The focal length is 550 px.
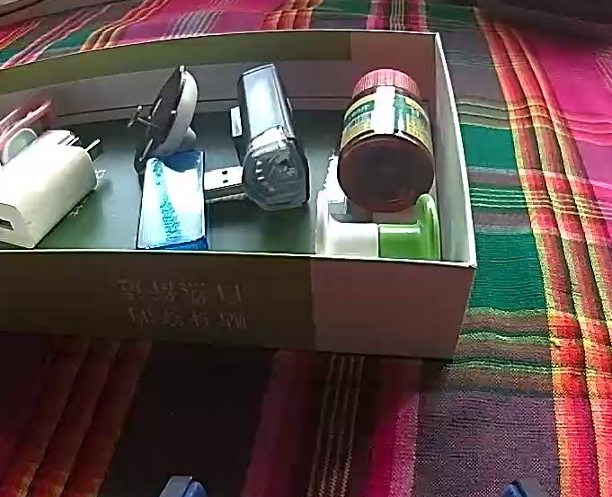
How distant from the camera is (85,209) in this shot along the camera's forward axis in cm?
20.2

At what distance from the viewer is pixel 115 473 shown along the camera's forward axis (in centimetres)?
12.4

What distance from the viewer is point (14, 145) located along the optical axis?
0.748 ft

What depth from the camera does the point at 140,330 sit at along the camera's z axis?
14.7 centimetres

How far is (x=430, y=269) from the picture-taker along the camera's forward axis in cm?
12.1

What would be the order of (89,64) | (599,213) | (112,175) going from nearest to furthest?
(599,213) → (112,175) → (89,64)

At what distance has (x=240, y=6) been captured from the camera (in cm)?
38.6

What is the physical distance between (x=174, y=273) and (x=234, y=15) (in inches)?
11.10

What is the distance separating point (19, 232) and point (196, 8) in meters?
0.273

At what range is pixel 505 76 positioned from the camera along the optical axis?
276mm

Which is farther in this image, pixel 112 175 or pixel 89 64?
pixel 89 64

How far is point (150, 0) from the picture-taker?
435mm

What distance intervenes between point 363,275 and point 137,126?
167 millimetres

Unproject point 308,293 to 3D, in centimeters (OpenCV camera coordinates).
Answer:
(0.1, 1.1, 13.1)

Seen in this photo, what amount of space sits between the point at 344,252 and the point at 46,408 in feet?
0.305

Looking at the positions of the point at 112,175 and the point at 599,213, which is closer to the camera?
the point at 599,213

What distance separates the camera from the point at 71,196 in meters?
0.197

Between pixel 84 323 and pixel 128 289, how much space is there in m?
0.024

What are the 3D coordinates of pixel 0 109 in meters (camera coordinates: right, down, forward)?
(-0.168, -0.084, 0.268)

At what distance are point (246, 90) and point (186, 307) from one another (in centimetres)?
10.2

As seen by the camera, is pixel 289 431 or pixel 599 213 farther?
pixel 599 213

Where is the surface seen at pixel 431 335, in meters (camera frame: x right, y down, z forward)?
(0.032, 0.022, 0.136)

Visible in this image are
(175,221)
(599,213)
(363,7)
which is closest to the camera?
(175,221)
